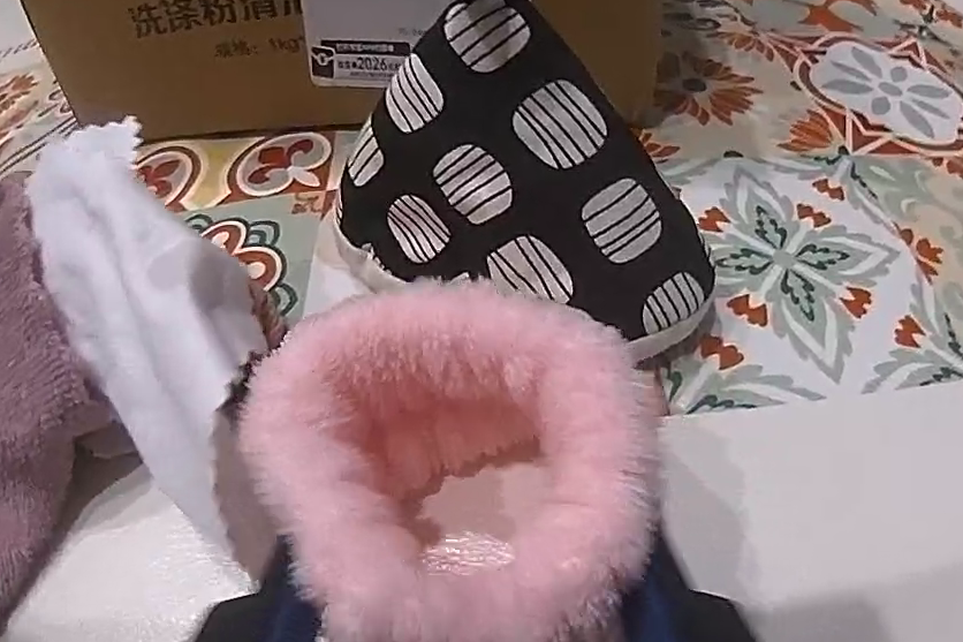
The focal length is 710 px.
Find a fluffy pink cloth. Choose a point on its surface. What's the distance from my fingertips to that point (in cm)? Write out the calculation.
Where the fingertips would meet: at (476, 546), depth ≈ 12.9 cm
Fluffy pink cloth: at (404, 391), depth ≈ 11.5 cm
Ahead = object depth - fingertip depth = 11.5 - 12.9 = -1.4 cm
Right of the fingertips ≈ -1.2 cm
Down from the fingertips ≈ -3.0 cm
Distance = √(ahead² + right² + down²) = √((-1.4)² + (-1.2)² + (-3.0)²) = 3.5 cm
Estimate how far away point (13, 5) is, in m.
0.467
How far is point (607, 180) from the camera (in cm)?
14.0
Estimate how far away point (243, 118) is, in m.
0.242
